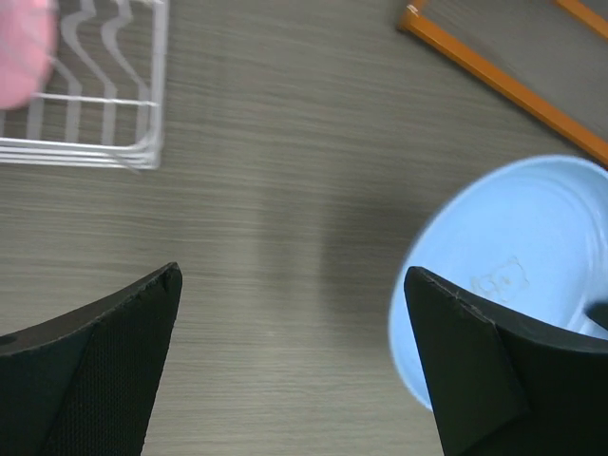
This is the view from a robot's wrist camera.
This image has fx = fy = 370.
In photo terms, if a rope tied to the pink plate at 28,21 is pulled rightwards, does the pink plate at 28,21 move toward the centre or away from the centre?
toward the centre
Someone sees this photo reflected in a mirror. Which half, left or right, should they look at to find the part of the pink plate at 28,21?
right
